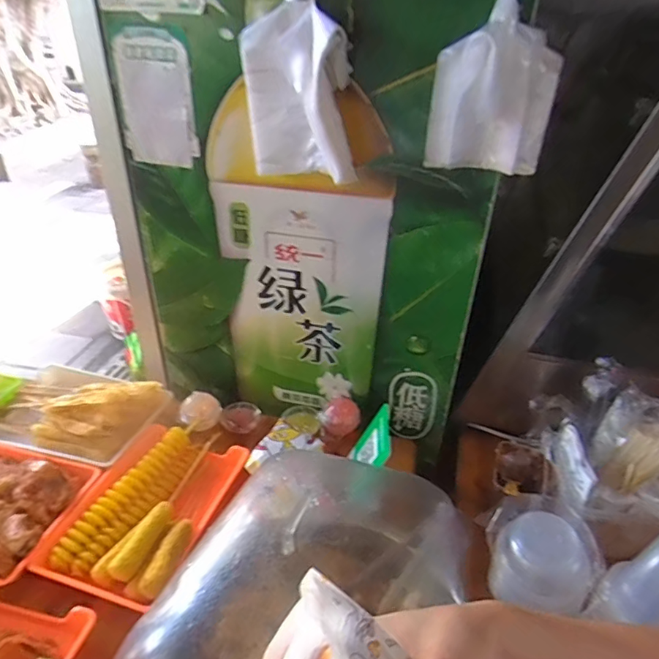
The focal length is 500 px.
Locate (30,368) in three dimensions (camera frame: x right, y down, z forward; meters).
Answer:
(-1.381, 0.179, 2.312)

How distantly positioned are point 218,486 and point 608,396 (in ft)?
2.14

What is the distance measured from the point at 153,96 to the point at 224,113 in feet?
0.39

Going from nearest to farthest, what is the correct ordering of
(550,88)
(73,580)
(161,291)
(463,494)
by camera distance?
(550,88), (73,580), (463,494), (161,291)

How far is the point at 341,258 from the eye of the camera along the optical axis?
2.718 feet

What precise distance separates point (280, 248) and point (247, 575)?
521 millimetres

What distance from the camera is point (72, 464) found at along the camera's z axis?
857mm

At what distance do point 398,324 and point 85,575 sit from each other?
60.9cm

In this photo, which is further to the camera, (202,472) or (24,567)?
(202,472)

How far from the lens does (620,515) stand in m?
0.69

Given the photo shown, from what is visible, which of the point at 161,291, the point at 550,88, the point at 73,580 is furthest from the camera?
the point at 161,291

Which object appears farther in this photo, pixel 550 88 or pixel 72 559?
pixel 72 559

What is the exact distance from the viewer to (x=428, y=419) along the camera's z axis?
959 millimetres

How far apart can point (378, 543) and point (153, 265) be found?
627 mm

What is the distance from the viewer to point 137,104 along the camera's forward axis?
782mm

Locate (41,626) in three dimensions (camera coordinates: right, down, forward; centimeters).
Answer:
(-37.7, 38.9, 65.5)

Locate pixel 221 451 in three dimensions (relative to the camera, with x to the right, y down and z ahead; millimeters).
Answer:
(-199, 227, 922)

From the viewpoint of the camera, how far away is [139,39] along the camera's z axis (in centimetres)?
73.3

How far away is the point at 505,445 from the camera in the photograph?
86.4cm

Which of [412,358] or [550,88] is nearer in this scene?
[550,88]

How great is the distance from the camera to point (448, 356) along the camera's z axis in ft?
2.88

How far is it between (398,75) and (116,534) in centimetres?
78.9

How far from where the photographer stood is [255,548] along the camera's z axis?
526mm
